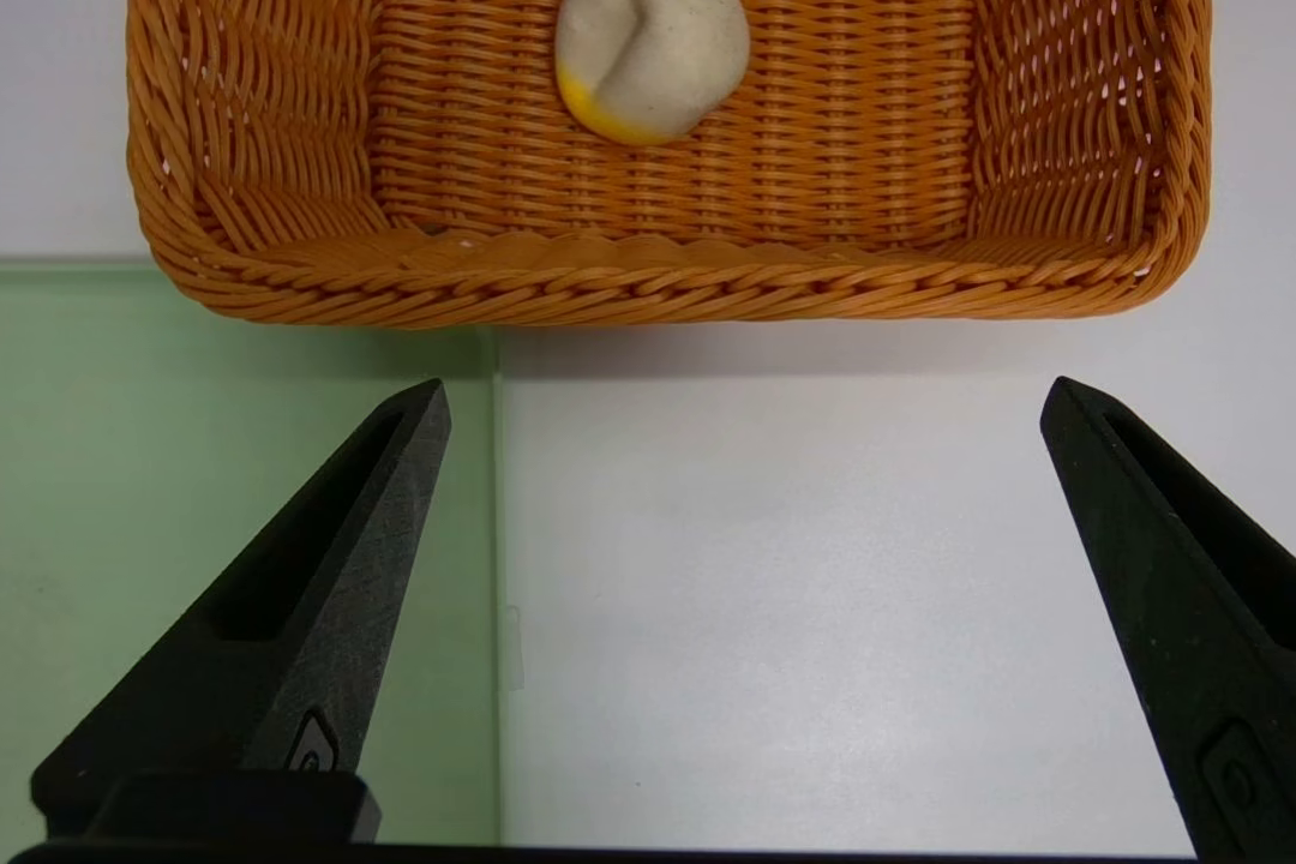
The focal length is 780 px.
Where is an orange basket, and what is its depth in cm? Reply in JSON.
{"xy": [943, 166], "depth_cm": 28.9}
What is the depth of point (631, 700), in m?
0.29
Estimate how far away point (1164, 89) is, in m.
0.22
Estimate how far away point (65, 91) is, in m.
0.29
